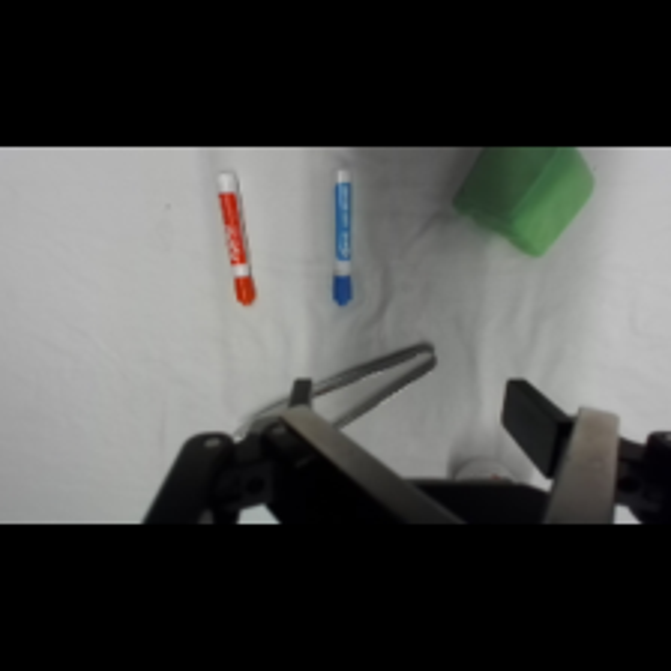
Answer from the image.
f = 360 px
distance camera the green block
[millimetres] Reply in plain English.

Approximately 298mm.

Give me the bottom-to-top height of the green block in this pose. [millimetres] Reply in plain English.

Its top is 45mm up.

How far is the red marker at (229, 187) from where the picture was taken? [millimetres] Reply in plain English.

347mm or so.

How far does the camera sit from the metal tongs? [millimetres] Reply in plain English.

Looks like 390mm.

